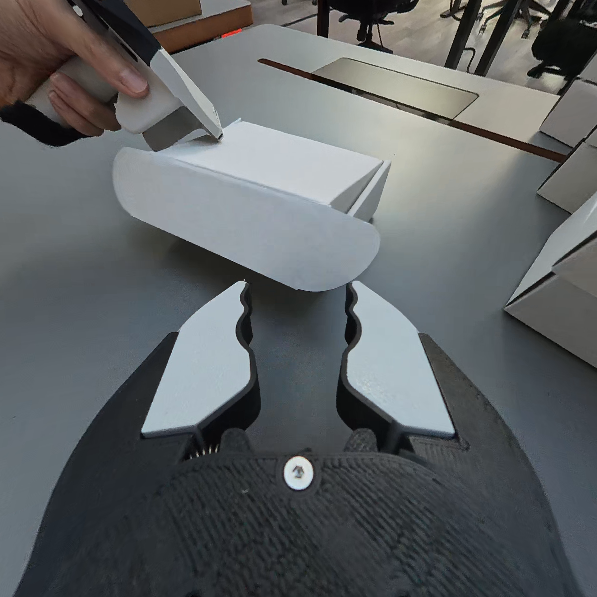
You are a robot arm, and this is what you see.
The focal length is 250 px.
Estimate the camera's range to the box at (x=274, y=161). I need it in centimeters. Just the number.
18.1
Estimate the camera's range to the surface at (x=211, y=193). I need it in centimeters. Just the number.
15.9
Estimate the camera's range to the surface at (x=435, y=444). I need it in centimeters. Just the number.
5.9
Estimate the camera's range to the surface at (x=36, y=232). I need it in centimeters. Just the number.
25.0
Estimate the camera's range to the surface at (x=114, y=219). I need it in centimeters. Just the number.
25.7
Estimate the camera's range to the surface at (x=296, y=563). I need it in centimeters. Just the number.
3.9
